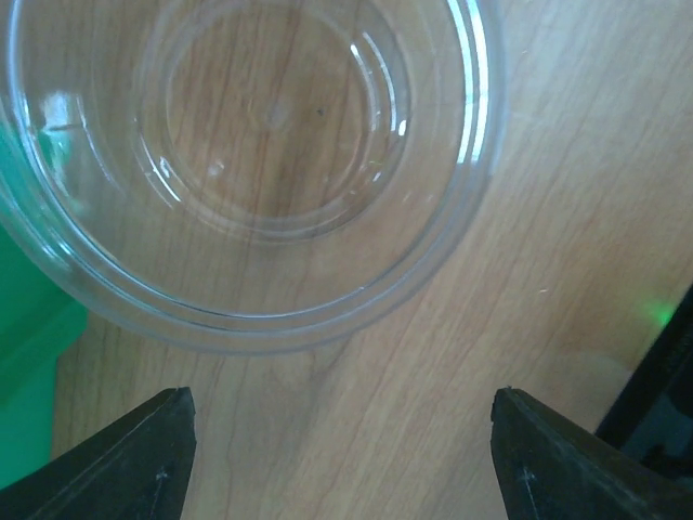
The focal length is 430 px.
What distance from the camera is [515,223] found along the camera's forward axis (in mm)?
138

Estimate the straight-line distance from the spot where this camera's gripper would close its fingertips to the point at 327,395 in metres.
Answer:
0.065

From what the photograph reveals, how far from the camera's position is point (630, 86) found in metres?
0.124

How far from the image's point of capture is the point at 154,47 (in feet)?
0.370

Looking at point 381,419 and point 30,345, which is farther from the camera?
point 381,419

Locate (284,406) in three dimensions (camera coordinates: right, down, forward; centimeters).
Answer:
(-2.2, 5.4, 15.9)

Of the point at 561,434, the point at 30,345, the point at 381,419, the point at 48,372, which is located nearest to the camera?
the point at 561,434

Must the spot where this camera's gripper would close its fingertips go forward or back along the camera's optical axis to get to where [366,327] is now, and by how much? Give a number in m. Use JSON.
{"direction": "forward", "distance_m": 0.053}

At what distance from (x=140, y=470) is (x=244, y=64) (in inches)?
3.95

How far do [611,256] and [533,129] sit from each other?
54mm

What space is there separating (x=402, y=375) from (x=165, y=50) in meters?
0.129

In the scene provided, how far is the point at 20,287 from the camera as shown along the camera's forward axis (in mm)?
112

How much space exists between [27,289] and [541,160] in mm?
153

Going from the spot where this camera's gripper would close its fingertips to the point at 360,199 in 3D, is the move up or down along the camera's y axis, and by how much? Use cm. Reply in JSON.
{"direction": "up", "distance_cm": 5.4}

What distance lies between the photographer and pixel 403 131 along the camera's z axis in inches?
4.91

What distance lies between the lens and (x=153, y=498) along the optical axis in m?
0.079

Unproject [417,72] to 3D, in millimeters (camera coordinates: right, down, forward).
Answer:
(21, -54, 119)

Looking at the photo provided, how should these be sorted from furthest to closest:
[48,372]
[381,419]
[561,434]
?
[381,419]
[48,372]
[561,434]

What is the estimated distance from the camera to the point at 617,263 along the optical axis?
0.145 meters

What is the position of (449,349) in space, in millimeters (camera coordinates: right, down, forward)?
(39, 32, 154)

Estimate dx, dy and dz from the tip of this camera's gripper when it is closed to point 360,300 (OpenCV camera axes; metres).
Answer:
(0.005, -0.021, 0.049)

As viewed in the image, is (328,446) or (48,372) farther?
(328,446)

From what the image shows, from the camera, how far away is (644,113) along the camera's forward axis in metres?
0.127

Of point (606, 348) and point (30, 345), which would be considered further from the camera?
point (606, 348)

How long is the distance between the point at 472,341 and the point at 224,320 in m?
0.088

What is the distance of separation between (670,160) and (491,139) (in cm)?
6.0

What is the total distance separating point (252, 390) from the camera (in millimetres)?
155
